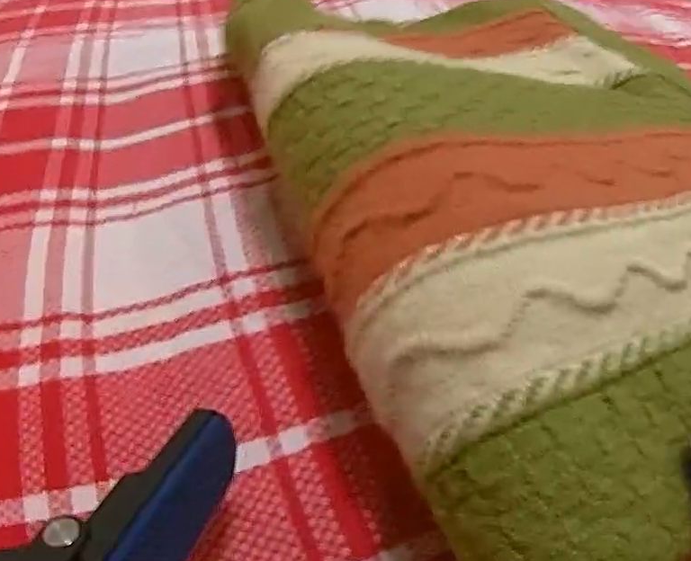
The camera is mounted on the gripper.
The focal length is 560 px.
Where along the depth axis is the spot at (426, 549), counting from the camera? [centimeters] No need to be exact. 14 centimeters
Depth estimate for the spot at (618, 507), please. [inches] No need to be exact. 4 inches
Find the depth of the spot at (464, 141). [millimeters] 147 millimeters
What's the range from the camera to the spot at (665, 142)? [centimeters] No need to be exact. 16 centimeters
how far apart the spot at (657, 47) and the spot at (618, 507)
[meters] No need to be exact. 0.42 meters
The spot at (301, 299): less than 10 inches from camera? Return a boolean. true
